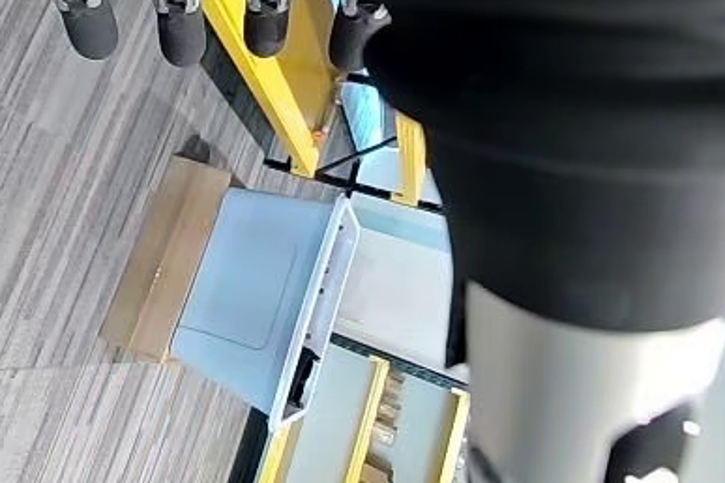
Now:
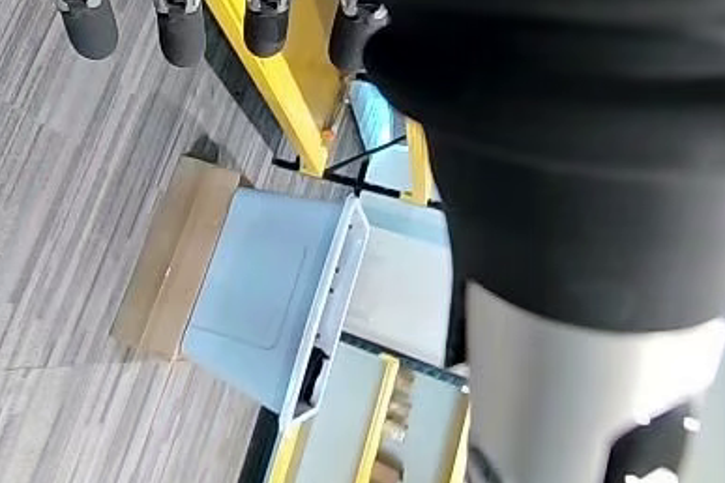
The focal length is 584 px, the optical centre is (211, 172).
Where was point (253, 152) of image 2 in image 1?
[244, 152]
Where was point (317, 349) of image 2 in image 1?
[307, 350]
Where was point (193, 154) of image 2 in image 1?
[184, 154]
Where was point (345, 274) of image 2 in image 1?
[335, 275]
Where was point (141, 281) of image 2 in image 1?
[131, 281]
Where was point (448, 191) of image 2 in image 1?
on the gripper
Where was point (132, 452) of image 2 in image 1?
[120, 453]
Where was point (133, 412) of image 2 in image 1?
[122, 413]
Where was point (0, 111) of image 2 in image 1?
out of view
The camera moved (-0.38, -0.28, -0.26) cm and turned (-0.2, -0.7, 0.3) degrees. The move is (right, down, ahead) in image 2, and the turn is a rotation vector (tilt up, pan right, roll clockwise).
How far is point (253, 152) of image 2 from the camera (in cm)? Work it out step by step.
In image 1: (244, 152)
Lens distortion: small
Without the rotation = (244, 152) rotated by (0.2, 0.7, -0.3) degrees = (251, 150)
Shift in x = 251 - 253 = -2 px, too small to triangulate
Depth by eye: about 142.0 cm
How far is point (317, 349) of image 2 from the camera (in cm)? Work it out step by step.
In image 1: (307, 350)
Lens distortion: small
Without the rotation = (307, 350) rotated by (0.2, 0.7, -0.3) degrees = (315, 348)
Shift in x = 315 - 317 = -2 px, too small to triangulate
Depth by eye: about 103.0 cm
